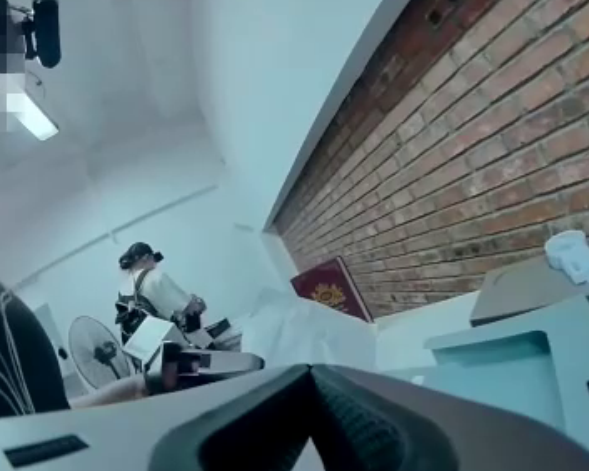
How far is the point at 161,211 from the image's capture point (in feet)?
8.416

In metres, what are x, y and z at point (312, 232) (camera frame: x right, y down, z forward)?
(0.127, -0.017, 1.739)

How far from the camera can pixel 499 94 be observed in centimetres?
39.8

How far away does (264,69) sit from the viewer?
3.309 feet

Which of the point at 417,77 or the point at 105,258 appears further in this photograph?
the point at 105,258

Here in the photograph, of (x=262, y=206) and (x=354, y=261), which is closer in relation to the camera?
(x=354, y=261)

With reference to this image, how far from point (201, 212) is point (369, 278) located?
2.003 metres

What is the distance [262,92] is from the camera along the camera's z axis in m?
1.133

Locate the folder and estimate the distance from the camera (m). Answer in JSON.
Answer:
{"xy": [533, 371], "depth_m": 0.209}

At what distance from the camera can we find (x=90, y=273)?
2.328 meters

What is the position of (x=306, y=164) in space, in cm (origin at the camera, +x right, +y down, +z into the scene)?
(6.3, -40.0, 138.5)

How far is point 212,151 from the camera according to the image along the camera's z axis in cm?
276.7

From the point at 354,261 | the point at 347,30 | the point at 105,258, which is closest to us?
the point at 347,30

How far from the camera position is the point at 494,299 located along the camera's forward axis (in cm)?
33.6

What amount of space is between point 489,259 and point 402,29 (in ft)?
2.233

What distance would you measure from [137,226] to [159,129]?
3.822 feet

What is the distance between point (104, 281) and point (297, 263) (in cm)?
206.4

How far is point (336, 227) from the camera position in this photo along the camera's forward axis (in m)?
1.394
